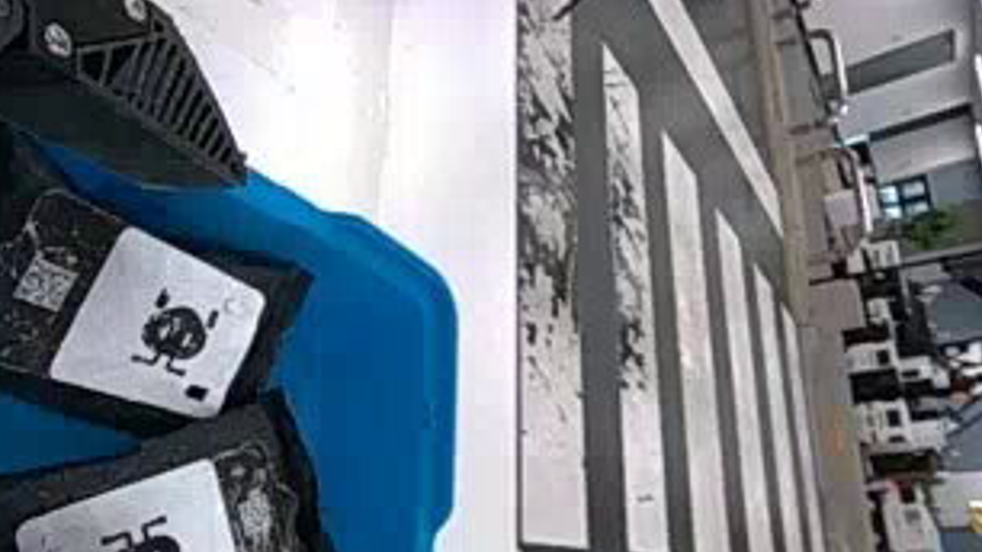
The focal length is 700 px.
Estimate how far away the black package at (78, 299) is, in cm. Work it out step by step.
True size ≈ 6.5 cm
Edges: (31, 398), (118, 219)
Apparent size = √((118 − 31)² + (398 − 219)²) = 199 px
Distance = focal length × true size ÷ apparent size = 700 × 6.5 ÷ 199 = 22.9 cm
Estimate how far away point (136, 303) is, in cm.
23.8
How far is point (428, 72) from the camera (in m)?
0.502
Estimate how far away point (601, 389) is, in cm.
249.2
